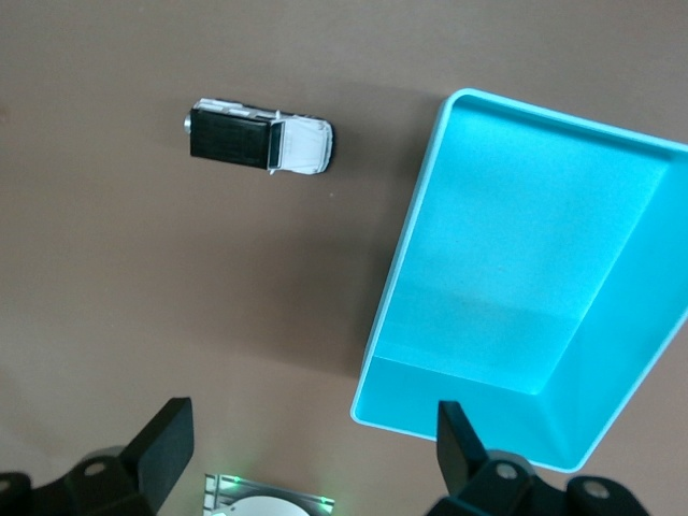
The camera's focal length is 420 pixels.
TCP to the teal bin seen at <533, 301> along tool axis	284 mm
the teal bin seen at <533, 301> offset left or right	217 mm right
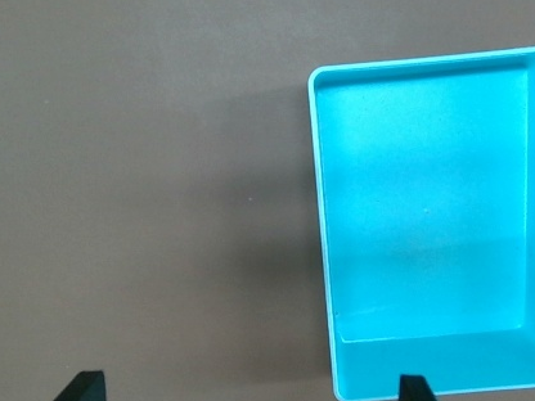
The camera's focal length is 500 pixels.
TCP to the teal bin seen at <454, 158> along tool axis	376 mm
the teal bin seen at <454, 158> offset left or right	190 mm right
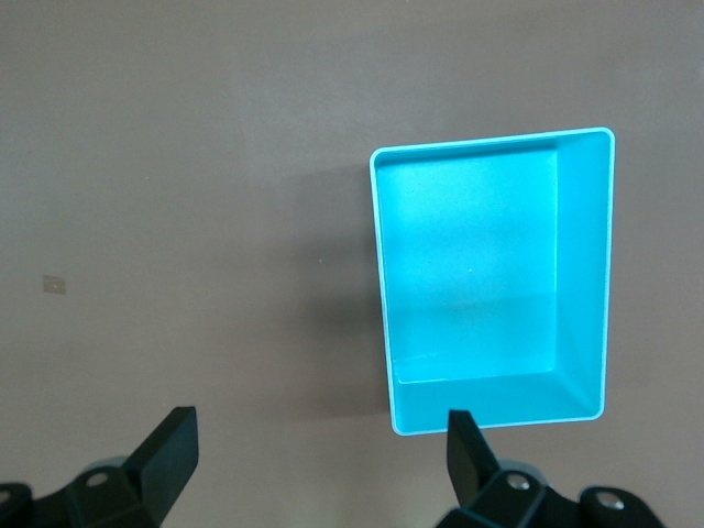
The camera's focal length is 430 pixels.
TCP to the teal bin seen at <495, 226> along tool axis	376 mm
the teal bin seen at <495, 226> offset left or right	190 mm right
